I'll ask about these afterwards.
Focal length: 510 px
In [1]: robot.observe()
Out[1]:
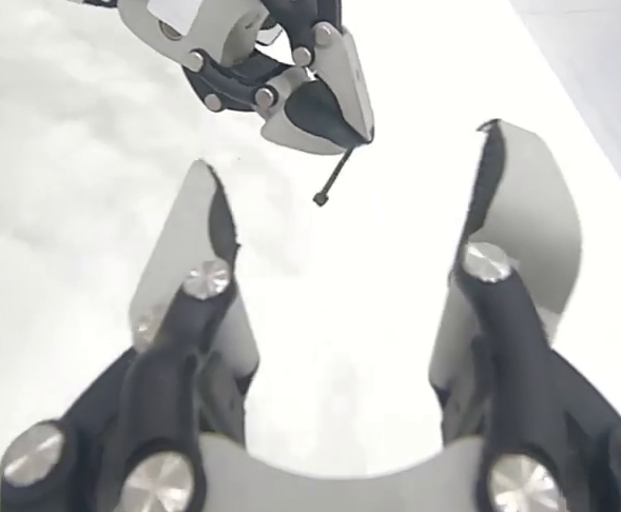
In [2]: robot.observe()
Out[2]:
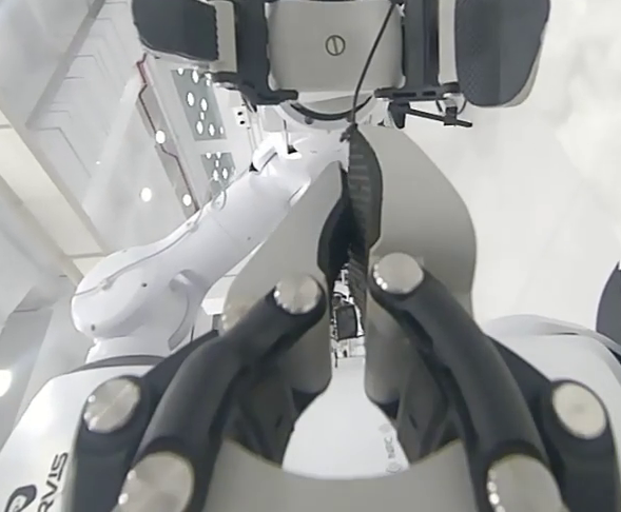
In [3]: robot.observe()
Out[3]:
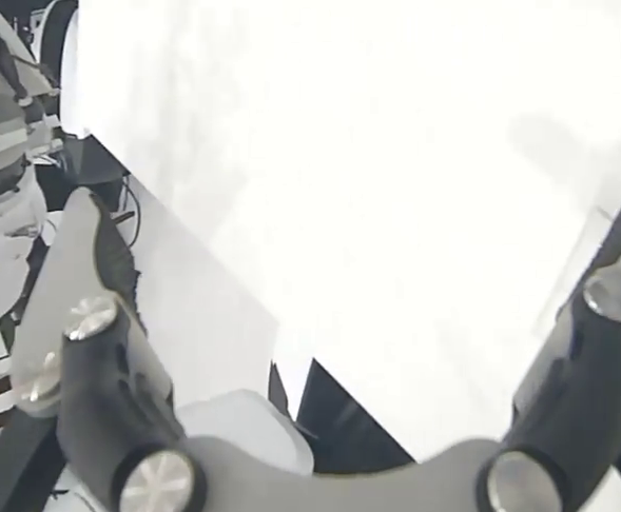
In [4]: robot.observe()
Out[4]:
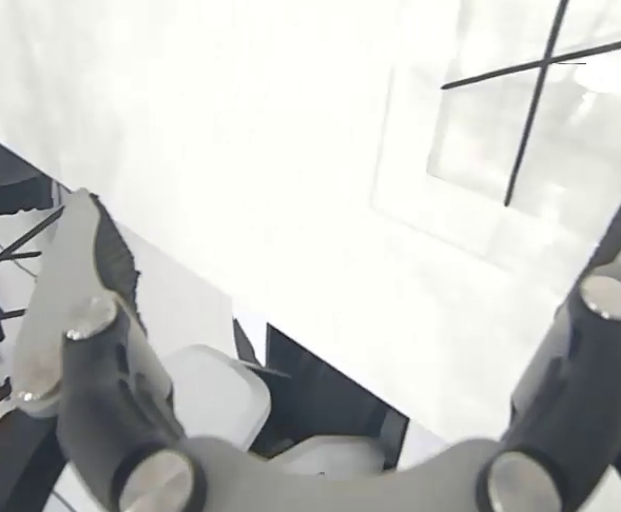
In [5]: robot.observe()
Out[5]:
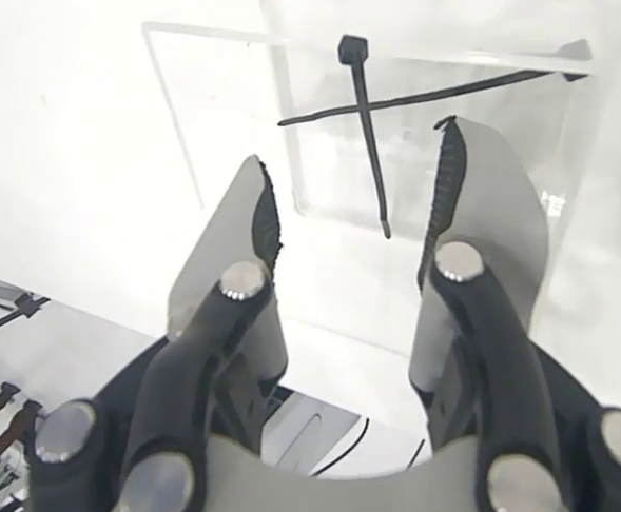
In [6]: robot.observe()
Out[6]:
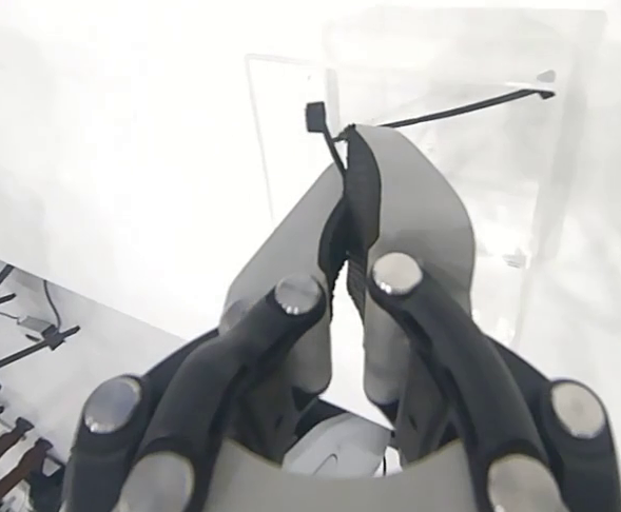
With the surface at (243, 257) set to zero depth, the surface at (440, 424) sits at -20 cm.
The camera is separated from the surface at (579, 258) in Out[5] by 14 cm.
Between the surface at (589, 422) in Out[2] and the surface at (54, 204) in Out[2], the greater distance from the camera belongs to the surface at (54, 204) in Out[2].
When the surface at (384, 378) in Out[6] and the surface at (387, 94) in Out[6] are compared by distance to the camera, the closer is the surface at (384, 378) in Out[6].
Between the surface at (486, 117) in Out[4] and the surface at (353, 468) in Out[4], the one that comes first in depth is the surface at (486, 117) in Out[4].
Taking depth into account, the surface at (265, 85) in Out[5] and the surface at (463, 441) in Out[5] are 12 cm apart.
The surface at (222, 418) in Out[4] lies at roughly 55 cm from the camera.
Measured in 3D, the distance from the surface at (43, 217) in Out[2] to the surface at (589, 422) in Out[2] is 536 cm.
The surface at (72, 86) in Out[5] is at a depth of 19 cm.
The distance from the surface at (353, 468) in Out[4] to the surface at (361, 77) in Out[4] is 57 cm.
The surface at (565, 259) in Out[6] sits 17 cm from the camera.
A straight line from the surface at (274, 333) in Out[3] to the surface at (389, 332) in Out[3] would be 140 cm long.
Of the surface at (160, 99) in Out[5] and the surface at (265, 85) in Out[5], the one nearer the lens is the surface at (265, 85) in Out[5].
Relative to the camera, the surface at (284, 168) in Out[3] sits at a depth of 35 cm.
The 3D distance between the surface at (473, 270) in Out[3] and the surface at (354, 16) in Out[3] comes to 17 cm.
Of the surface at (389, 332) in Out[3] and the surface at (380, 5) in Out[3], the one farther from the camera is the surface at (389, 332) in Out[3].
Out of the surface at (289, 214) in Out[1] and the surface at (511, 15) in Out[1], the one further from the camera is the surface at (511, 15) in Out[1].
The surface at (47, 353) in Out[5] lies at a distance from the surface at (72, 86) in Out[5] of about 361 cm.
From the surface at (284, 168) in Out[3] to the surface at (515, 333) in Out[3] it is 19 cm.
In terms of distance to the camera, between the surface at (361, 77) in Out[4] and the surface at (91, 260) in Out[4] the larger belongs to the surface at (361, 77) in Out[4].
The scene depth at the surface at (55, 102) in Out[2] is 455 cm.
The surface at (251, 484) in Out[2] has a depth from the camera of 7 cm.
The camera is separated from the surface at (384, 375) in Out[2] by 9 cm.
